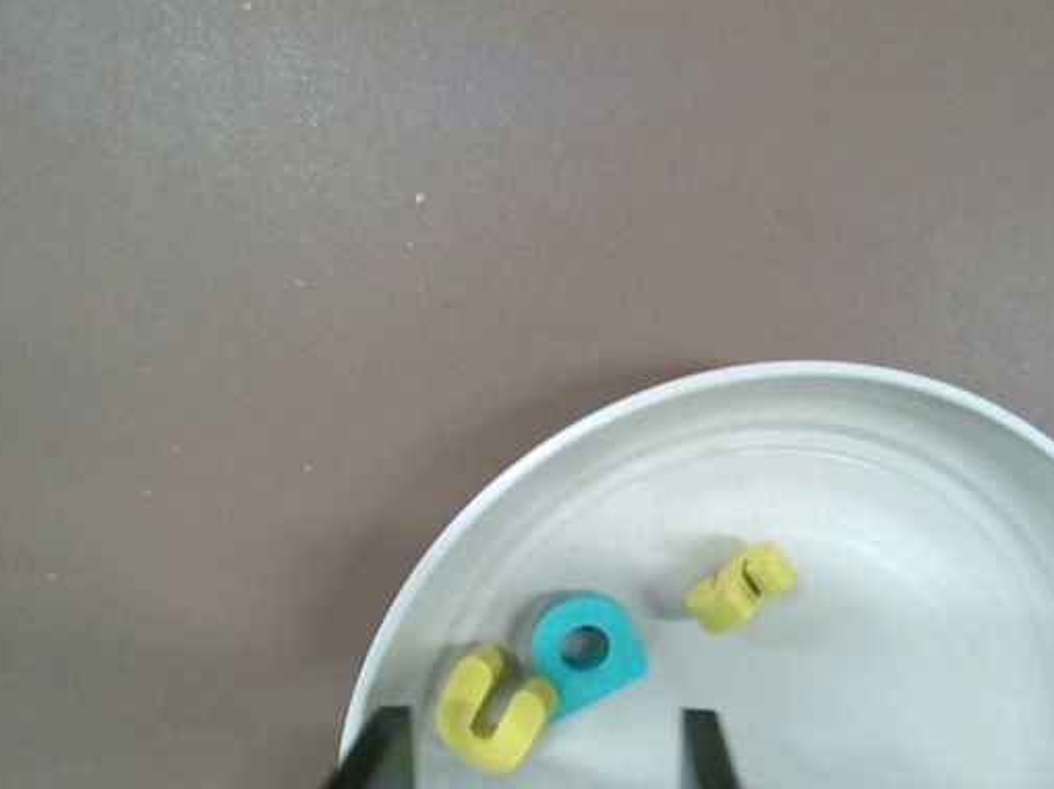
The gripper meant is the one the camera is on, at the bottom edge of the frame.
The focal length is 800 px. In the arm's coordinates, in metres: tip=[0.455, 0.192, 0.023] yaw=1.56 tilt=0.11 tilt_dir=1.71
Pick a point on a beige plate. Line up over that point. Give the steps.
Beige plate: pixel (930, 688)
Going straight down, the gripper lands at: (546, 717)
Offset right in the image ≈ 0.100 m
Offset up in the image ≈ -0.005 m (measured in the arm's xy plane; from this camera angle, the point appears above the landing spot)
Image right, in the arm's axes = (cos(yaw), sin(yaw)) = (cos(1.56), sin(1.56)) = (0.011, 1.000)
Image up, in the arm's axes = (-sin(yaw), cos(yaw)) = (-1.000, 0.011)
Move = offset right × image right + offset up × image up = 0.100 × (0.011, 1.000) + (-0.005) × (-1.000, 0.011) = (0.006, 0.100) m
New position = tip + move = (0.455, 0.192) + (0.006, 0.100) = (0.461, 0.292) m
Length of the move = √(0.006² + 0.100²) = 0.100 m
Lined up to begin with (within 0.02 m)? 0.100 ≥ 0.02, so no
